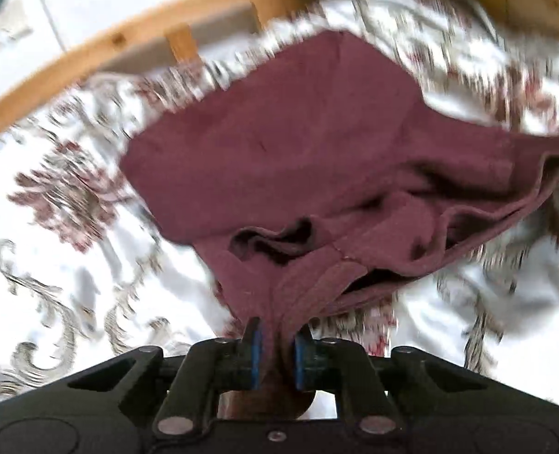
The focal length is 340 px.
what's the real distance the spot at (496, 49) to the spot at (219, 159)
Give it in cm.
45.0 cm
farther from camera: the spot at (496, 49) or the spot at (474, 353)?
The spot at (496, 49)
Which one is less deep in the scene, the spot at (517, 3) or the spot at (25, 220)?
The spot at (25, 220)
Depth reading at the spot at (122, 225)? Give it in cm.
36.4 cm
